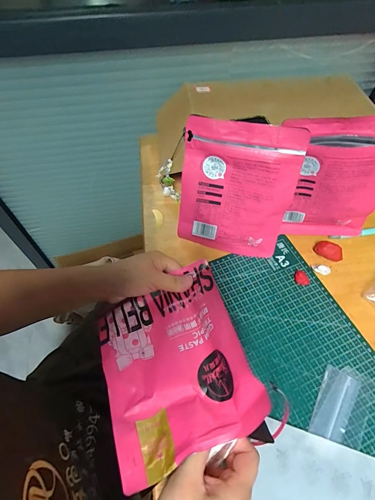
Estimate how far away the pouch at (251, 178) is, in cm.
41.6
